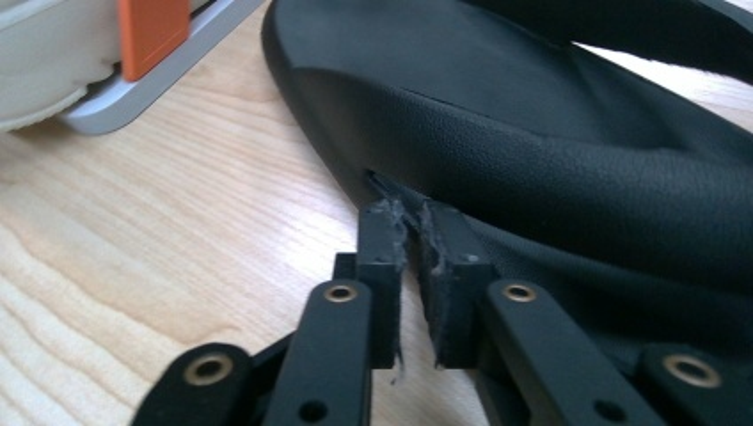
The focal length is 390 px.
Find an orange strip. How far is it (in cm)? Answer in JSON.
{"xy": [155, 20], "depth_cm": 17.6}
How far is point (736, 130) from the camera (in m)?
0.128
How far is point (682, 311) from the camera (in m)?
0.091
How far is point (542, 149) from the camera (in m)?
0.079
